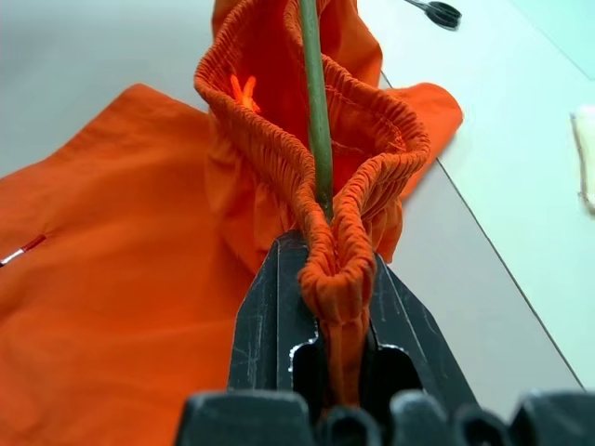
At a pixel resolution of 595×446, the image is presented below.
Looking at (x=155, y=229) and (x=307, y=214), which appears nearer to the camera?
(x=307, y=214)

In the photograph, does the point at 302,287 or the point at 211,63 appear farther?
the point at 211,63

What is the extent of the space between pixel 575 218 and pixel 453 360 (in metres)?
0.390

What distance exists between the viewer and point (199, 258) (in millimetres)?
219

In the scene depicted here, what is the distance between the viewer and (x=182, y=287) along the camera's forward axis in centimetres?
20.9

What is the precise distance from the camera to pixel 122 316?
19.1cm

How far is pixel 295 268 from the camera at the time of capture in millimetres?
69

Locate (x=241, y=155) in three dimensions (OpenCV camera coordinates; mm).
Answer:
(-19, -23, 133)

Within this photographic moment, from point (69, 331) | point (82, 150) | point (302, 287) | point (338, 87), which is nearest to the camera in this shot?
point (302, 287)

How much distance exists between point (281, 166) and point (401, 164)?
3.2 cm

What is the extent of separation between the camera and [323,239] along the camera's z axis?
0.069 m

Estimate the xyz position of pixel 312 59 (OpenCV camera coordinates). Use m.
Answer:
(0.005, -0.041, 0.095)

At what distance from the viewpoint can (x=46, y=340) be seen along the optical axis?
17.3cm

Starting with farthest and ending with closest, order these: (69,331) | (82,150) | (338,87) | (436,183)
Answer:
(436,183) → (82,150) → (69,331) → (338,87)

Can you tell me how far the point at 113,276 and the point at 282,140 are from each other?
15.1cm

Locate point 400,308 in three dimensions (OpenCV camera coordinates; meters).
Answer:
(0.019, 0.016, 0.065)

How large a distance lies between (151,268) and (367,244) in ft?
0.569

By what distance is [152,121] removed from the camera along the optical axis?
10.13 inches

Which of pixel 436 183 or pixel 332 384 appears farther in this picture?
pixel 436 183

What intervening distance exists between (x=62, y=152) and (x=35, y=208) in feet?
0.146

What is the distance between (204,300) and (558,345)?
257 mm

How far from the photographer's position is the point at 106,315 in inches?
7.45

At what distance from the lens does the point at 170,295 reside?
0.204m
